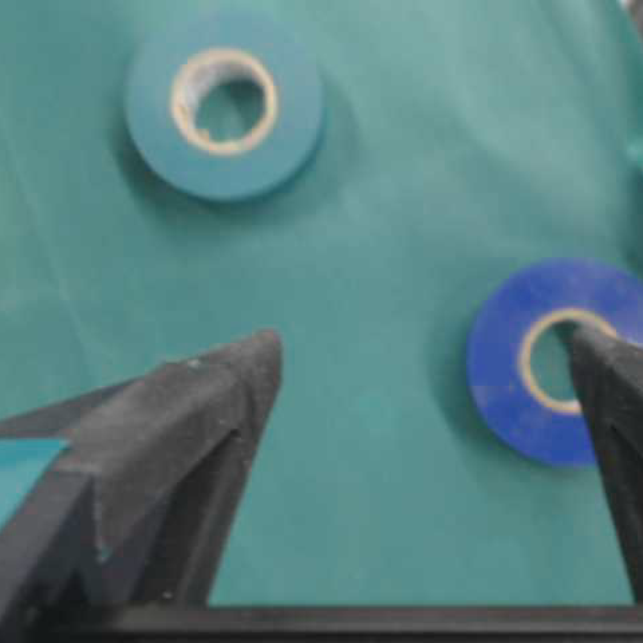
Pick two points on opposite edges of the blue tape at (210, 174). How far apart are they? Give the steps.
Real size ≈ 7.2 cm
Edges: (133, 138), (319, 76)
Size in the image = √((319 − 133)² + (138 − 76)²) = 196 px
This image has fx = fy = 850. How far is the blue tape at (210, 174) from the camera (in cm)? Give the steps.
Distance = focal length × real size / size in the image = 850 × 7.2 / 196 = 31.2 cm
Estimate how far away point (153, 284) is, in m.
0.325
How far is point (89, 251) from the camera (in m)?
0.326
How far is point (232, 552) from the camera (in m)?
0.319
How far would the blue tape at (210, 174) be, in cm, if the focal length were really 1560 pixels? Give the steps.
Distance = focal length × real size / size in the image = 1560 × 7.2 / 196 = 57.3 cm
